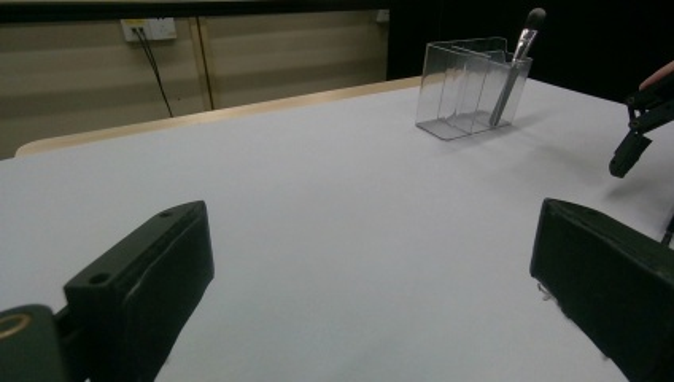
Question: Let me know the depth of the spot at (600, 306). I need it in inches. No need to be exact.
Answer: The spot at (600, 306) sits about 3 inches away.

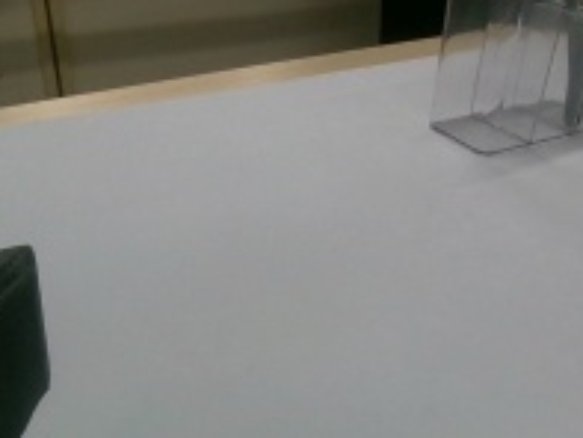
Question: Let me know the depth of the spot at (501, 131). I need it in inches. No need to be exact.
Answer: The spot at (501, 131) sits about 16 inches away.

